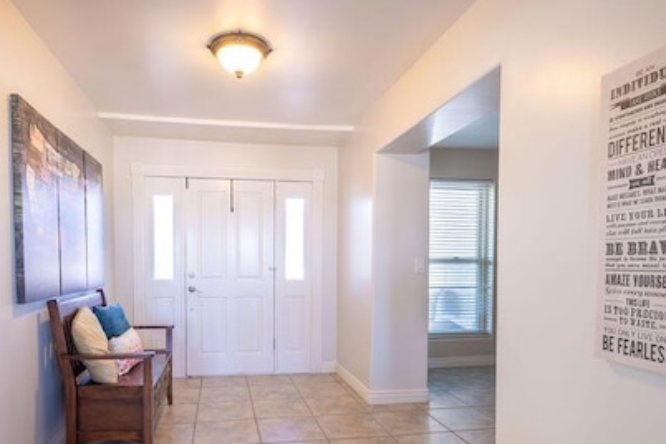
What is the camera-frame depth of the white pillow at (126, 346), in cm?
285.3
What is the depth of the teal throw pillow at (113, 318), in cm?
296.9
